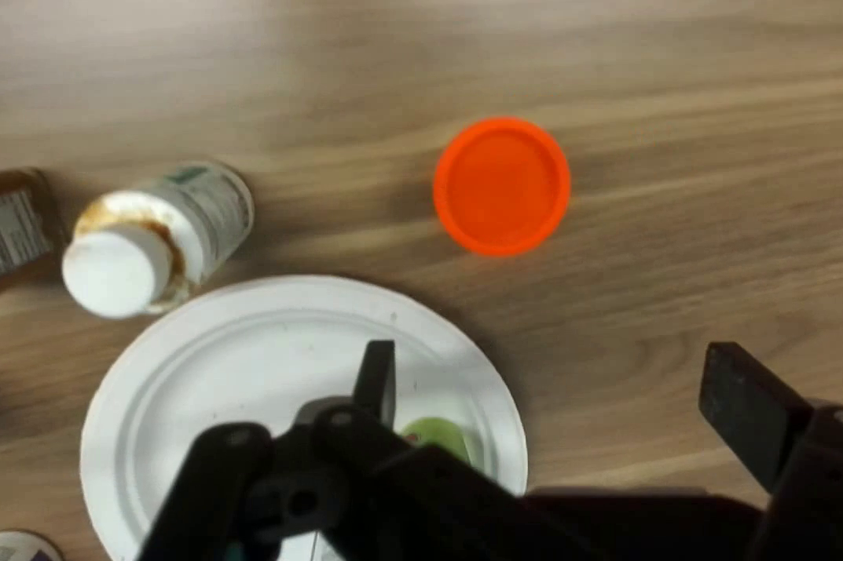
The width across the orange lid works out to 5.0 centimetres.
In this image, the depth of the white bottle at pixel (x=159, y=232) is roughly 18.7 centimetres.
For the orange lid versus the white plate, closer to the camera is the orange lid.
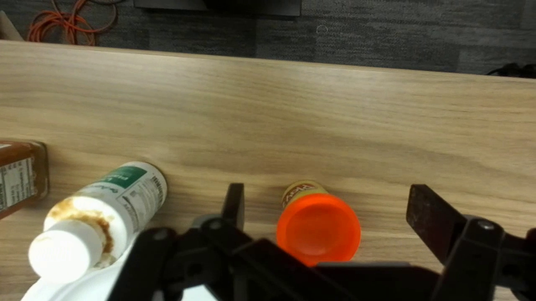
The width across the white bottle works out to 4.0 centimetres.
In this image, the depth of the orange lid is roughly 18.5 centimetres.
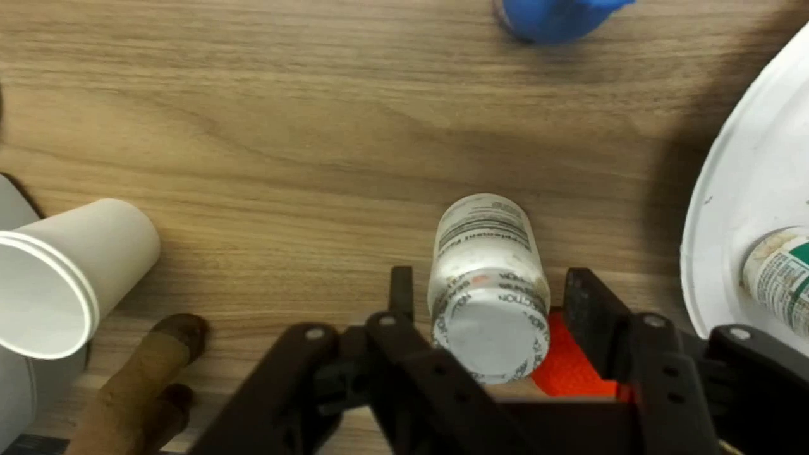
In this image, the depth of the white plate at pixel (x=751, y=191) is roughly 20.1 centimetres.
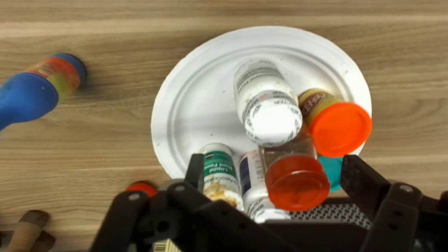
In this image, the depth of the white bottle at pixel (x=270, y=114) is roughly 17.0 centimetres.
